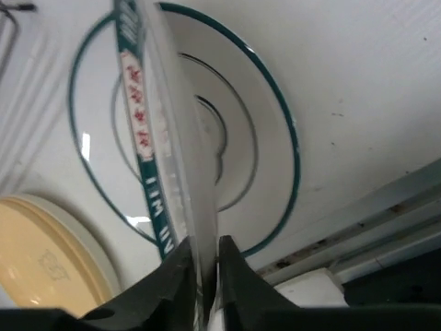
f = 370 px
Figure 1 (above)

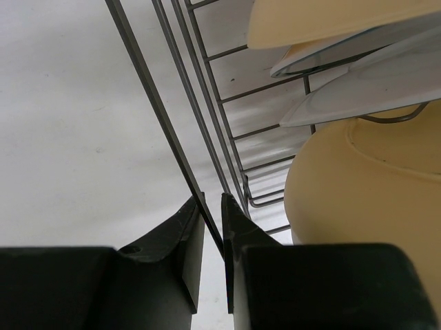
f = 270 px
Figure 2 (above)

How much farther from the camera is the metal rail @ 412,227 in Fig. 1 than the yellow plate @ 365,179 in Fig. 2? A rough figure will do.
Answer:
12 cm.
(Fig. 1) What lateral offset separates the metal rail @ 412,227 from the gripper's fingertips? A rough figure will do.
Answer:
Right: 12 cm.
